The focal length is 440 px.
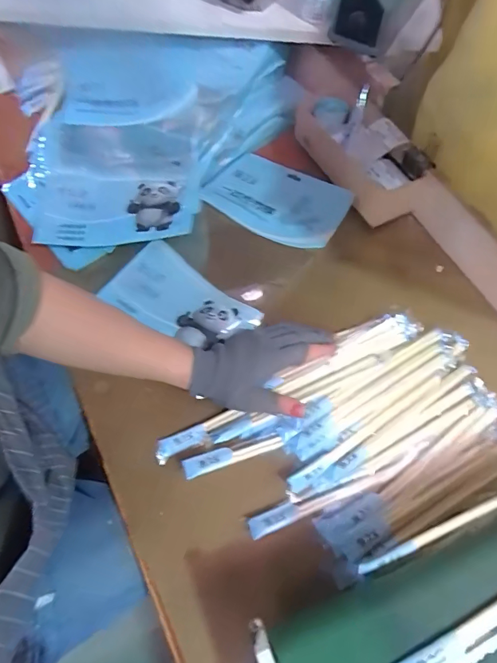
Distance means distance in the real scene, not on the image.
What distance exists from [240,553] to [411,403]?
240 mm

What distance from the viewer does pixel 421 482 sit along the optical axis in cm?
44.9

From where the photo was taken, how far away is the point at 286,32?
597 millimetres

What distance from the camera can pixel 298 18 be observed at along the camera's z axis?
1.982 ft

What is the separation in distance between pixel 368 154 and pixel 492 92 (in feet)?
0.68

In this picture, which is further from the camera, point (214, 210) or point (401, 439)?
point (214, 210)

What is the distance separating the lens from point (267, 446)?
46.3 cm

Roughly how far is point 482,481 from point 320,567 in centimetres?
18.7

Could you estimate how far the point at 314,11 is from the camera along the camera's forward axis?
1.938 ft

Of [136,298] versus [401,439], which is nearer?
[401,439]

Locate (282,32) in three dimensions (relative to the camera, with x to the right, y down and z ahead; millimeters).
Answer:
(46, -408, 597)

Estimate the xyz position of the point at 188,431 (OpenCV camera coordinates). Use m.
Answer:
(-0.066, 0.110, 0.483)

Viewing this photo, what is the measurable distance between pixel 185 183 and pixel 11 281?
0.28 m

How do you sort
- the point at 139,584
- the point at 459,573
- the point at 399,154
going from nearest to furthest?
the point at 459,573 → the point at 139,584 → the point at 399,154

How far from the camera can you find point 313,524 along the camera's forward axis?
0.43 metres

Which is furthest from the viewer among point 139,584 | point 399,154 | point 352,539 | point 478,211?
point 399,154

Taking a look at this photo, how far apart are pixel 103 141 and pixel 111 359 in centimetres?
36.4

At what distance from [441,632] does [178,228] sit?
0.46m

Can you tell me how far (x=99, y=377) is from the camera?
517mm

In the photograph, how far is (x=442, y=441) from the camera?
46.8 centimetres

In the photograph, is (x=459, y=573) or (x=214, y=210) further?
(x=214, y=210)

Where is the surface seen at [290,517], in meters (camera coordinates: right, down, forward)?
(0.041, 0.185, 0.437)

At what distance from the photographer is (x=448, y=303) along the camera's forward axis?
0.55 metres
